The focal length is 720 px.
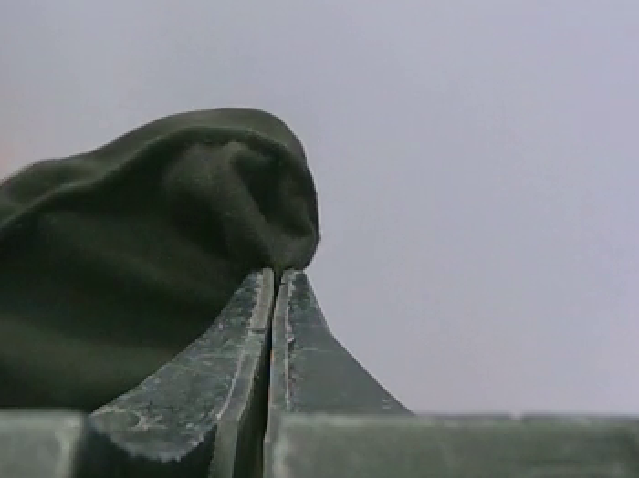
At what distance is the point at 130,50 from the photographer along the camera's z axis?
781 mm

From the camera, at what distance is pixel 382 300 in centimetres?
75.2

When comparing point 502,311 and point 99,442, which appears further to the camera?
point 502,311

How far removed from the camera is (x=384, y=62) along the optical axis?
2.168 ft

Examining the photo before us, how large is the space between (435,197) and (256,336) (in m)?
0.593

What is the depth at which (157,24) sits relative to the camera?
2.465 feet

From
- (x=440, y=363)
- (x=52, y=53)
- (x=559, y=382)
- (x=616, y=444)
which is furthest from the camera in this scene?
(x=52, y=53)

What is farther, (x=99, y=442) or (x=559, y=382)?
(x=559, y=382)

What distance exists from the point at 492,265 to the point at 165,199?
0.555m

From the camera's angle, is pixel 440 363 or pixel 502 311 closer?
pixel 502 311

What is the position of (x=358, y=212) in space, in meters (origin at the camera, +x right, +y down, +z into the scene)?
(0.039, -0.027, 0.726)

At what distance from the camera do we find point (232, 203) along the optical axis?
0.155m

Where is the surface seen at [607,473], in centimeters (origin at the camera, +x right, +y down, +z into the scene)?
(1.3, 1.0, 3.3)

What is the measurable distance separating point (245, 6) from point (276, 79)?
0.256 feet

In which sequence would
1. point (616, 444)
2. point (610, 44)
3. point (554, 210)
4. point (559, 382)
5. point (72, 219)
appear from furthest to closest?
point (559, 382) → point (554, 210) → point (610, 44) → point (72, 219) → point (616, 444)

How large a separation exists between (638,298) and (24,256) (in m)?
0.577

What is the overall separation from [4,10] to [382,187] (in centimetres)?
51.7

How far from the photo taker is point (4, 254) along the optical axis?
178 millimetres

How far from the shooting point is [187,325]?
16.6 centimetres

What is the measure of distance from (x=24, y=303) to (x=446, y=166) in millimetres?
534

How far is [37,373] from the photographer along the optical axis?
170mm

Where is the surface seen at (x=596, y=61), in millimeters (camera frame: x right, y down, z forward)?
(227, -146, 585)

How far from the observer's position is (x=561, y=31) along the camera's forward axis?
589mm
